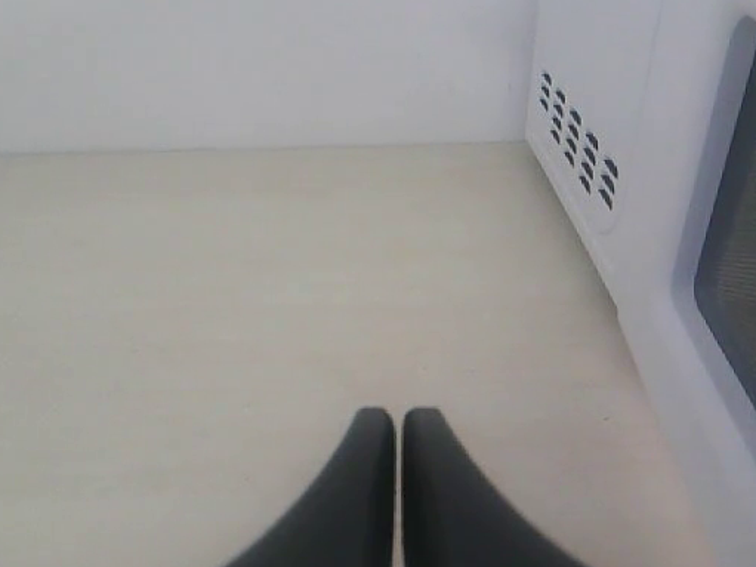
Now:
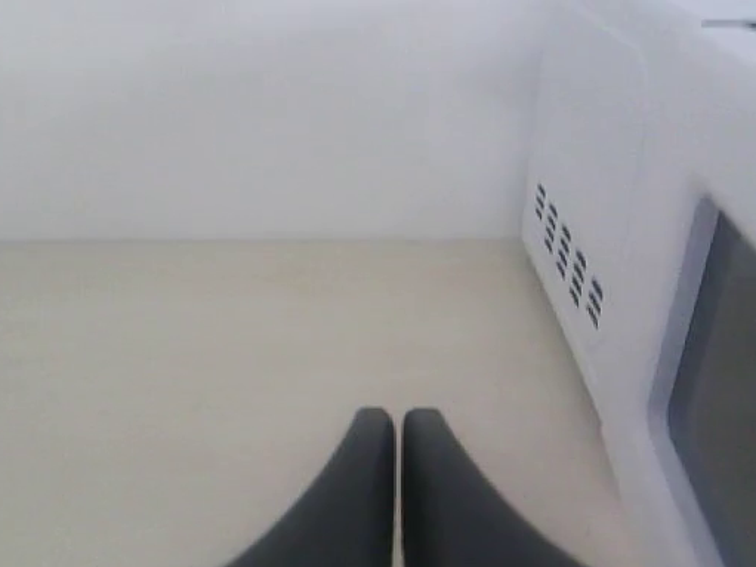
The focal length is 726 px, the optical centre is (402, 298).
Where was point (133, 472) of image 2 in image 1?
[114, 379]
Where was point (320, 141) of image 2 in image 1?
[304, 34]
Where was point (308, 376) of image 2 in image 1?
[300, 280]
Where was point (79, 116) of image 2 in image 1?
[41, 13]
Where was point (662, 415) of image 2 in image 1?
[688, 287]
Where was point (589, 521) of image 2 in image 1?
[608, 411]
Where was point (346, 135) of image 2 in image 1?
[333, 26]
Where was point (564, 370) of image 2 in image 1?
[575, 265]
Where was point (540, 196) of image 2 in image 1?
[546, 84]
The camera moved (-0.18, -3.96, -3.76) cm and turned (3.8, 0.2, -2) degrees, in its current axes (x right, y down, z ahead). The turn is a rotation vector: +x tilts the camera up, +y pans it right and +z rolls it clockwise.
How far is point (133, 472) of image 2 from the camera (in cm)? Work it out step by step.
Same point in image 1: (114, 379)
Lens distortion: small
Corrected for the turn = (114, 379) rotated by (-3.8, -0.2, 2) degrees = (105, 418)
Shift in y = 418 - 472 = -54 px
Pixels from centre = 418 - 298 = 120 px
Depth = (focal length × move down - pixels from centre × move ahead) / shift = (726 × (-3.96) - 120 × (-3.76)) / (-54) = (-2874.96 - (-451.2)) / (-54) = -2423.76 / (-54) = 44.9 cm
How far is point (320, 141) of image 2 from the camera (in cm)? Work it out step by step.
Same point in image 1: (304, 34)
Lens distortion: small
Corrected for the turn = (304, 34) rotated by (-3.8, -0.2, 2) degrees = (312, 84)
Shift in y = 84 - 141 = -57 px
Pixels from centre = 84 - 298 = -214 px
Depth = (focal length × move down - pixels from centre × move ahead) / shift = (726 × (-3.96) - (-214) × (-3.76)) / (-57) = (-2874.96 - 804.64) / (-57) = -3679.6 / (-57) = 64.6 cm
